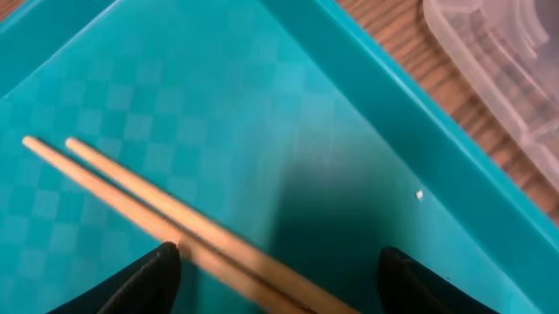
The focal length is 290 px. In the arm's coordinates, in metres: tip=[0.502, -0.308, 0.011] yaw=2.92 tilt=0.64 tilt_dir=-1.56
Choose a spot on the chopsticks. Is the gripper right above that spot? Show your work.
Chopsticks: at (166, 214)
Going straight down, the gripper lands at: (281, 253)
Error right in the picture ≈ -0.046 m
Error up in the picture ≈ 0.013 m
Picture right, in the arm's axes = (cos(yaw), sin(yaw)) = (cos(2.92), sin(2.92)) = (-0.976, 0.220)
Picture up, in the arm's axes = (-sin(yaw), cos(yaw)) = (-0.220, -0.976)
Move = error right * picture right + error up * picture up = -0.046 * (-0.976, 0.220) + 0.013 * (-0.220, -0.976) = (0.042, -0.023) m
Target = tip + move = (0.502, -0.308) + (0.042, -0.023) = (0.544, -0.331) m
Length of the move = sqrt(0.042^2 + (-0.023)^2) = 0.048 m
Lined up (within 0.02 m)? 0.048 >= 0.02, so no
